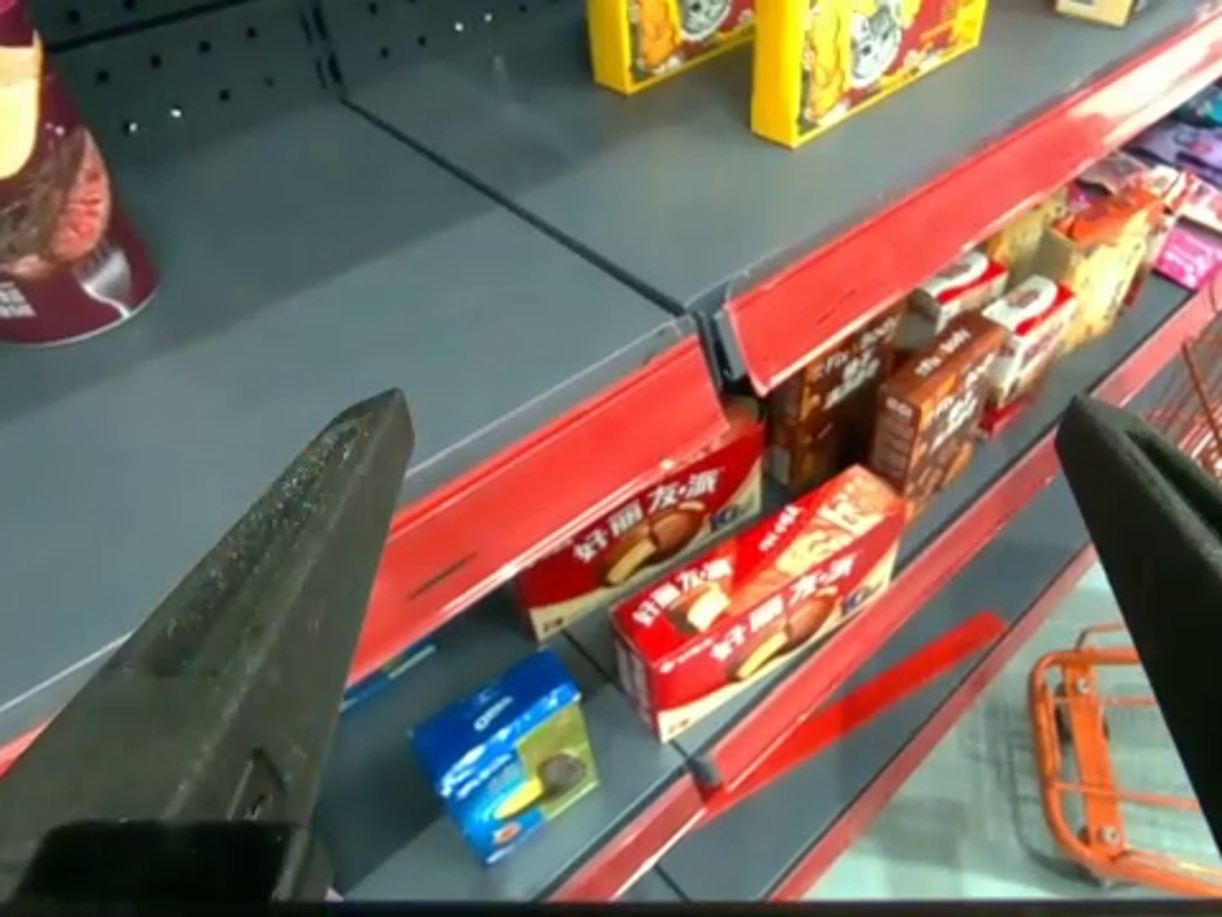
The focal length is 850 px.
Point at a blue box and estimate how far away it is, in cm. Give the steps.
Location: (502, 747)
Edge pixels: (444, 801), (581, 713)
Apparent size = sqrt((581 - 444)^2 + (801 - 713)^2) = 163 px
Real size ≈ 9.2 cm
Depth = focal length * real size / apparent size = 850 * 9.2 / 163 = 48.0 cm
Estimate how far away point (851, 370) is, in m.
0.716
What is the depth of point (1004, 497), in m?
0.762
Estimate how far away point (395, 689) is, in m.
0.631
